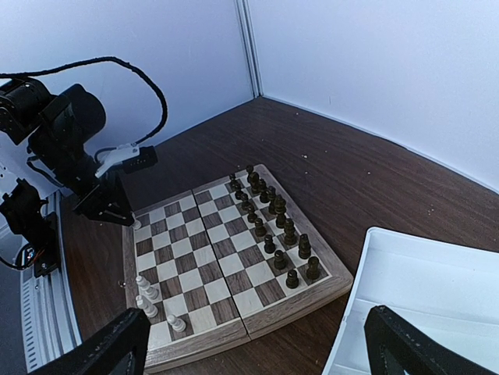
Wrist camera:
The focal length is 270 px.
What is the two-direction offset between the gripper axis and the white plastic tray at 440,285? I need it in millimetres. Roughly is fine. right: 248 mm, then down: 145 mm
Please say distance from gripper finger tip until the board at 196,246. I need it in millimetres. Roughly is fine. 297 mm
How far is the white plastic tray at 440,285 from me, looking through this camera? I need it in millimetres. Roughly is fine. 274 mm
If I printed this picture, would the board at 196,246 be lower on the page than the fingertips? no
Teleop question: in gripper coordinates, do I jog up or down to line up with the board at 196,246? down
